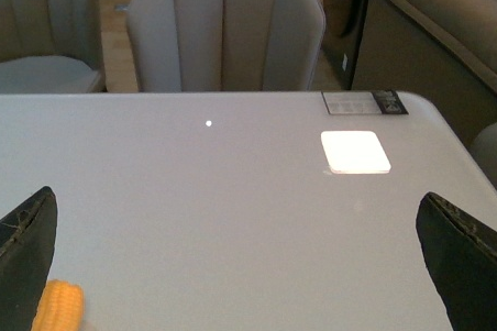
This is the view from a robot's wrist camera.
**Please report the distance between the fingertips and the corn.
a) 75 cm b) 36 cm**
b

